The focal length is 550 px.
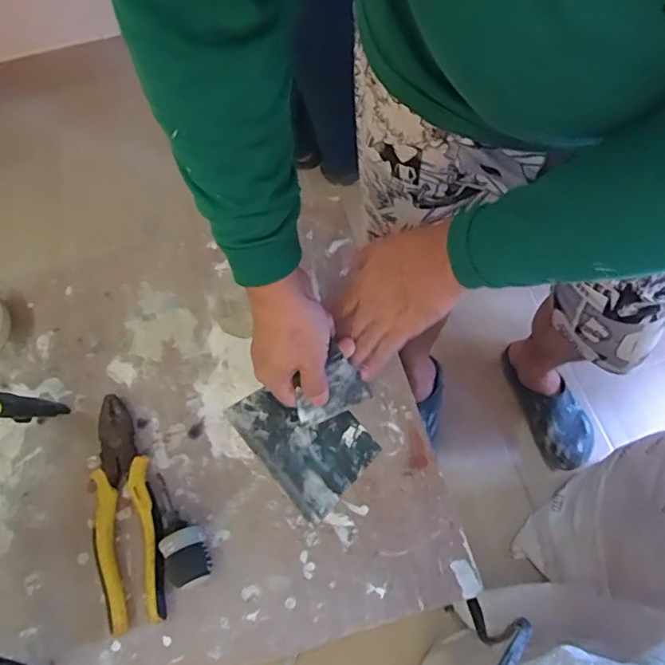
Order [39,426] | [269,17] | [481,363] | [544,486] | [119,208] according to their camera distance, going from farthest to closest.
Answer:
1. [119,208]
2. [481,363]
3. [544,486]
4. [39,426]
5. [269,17]

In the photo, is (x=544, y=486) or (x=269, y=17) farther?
(x=544, y=486)

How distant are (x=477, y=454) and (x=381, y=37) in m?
0.89

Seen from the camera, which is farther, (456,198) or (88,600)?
(456,198)

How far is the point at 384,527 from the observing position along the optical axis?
1.704ft

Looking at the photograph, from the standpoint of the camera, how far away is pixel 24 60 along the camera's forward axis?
5.167ft

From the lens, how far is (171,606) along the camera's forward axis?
0.49 metres

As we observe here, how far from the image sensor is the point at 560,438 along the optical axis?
1.08 metres

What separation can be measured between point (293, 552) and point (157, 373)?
0.752ft

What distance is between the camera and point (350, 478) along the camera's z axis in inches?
20.89

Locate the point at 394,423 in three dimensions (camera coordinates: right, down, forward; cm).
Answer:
(6.2, 9.1, 55.8)

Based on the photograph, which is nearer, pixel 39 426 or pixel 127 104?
pixel 39 426

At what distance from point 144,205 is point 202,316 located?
3.755 ft

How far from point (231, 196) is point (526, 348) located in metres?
0.84

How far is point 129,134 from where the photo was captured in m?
1.65

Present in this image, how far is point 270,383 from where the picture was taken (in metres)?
0.51

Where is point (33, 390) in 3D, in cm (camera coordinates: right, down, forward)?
(-31.4, 6.1, 58.1)

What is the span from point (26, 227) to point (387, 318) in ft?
4.43

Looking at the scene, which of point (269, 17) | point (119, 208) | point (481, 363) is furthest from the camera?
point (119, 208)

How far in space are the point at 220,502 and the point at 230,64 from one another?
14.86 inches

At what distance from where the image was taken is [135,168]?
5.354 feet

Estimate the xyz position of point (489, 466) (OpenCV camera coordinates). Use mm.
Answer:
(321, 274, 1131)

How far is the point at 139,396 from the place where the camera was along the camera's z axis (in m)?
0.57
